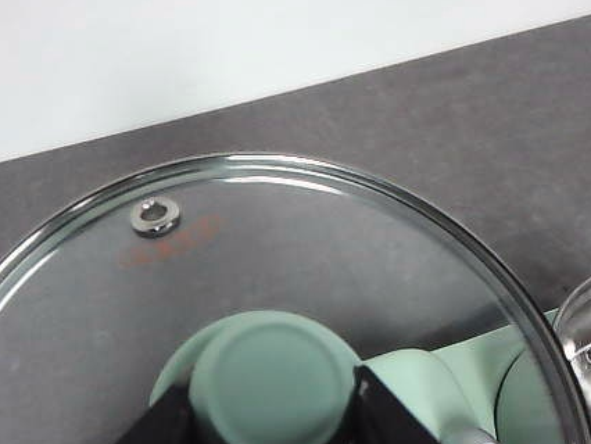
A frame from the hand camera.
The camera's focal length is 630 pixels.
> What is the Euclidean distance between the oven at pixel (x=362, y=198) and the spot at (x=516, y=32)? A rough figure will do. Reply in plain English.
I don't see an oven.
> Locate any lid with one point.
(x=151, y=297)
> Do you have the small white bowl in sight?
no
